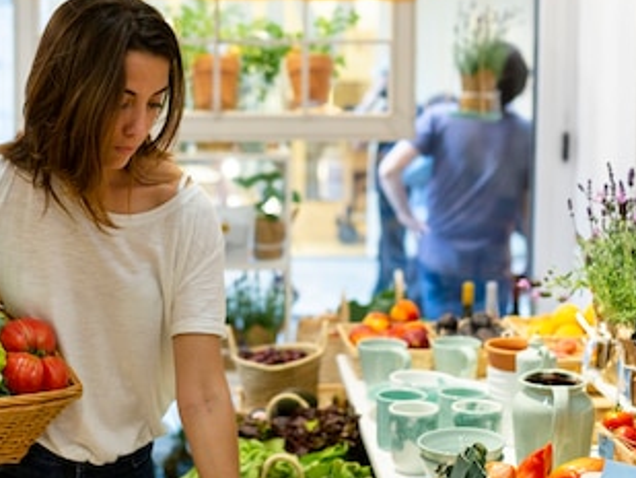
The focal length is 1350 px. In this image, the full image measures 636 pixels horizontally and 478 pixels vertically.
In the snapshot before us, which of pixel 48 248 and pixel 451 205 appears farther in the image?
pixel 451 205

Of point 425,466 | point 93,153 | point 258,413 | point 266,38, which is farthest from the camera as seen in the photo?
point 266,38

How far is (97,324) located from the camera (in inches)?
90.9

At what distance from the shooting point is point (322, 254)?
17.2 feet

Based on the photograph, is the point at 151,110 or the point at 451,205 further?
the point at 451,205

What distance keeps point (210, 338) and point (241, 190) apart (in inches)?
107

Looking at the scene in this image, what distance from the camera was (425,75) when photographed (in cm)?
515

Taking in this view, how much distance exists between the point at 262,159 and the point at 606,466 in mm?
2748

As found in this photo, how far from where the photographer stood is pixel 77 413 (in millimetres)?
2292

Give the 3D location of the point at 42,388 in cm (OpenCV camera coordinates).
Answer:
(-44, 24, 215)

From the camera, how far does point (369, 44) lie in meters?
4.83

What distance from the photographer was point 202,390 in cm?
233

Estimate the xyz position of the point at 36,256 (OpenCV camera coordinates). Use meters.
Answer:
(-0.48, 0.03, 2.29)

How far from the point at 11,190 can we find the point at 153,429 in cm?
49

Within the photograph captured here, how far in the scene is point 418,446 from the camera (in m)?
2.80

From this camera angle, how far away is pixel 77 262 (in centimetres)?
229

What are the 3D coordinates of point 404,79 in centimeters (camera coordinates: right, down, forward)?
(31, -57, 482)

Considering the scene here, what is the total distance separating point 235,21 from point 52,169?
2635mm

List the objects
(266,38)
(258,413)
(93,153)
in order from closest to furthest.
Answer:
(93,153) < (258,413) < (266,38)

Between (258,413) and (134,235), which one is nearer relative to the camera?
(134,235)

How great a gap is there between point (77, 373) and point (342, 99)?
8.98 feet

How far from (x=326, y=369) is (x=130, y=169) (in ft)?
7.08

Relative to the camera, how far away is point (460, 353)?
358cm
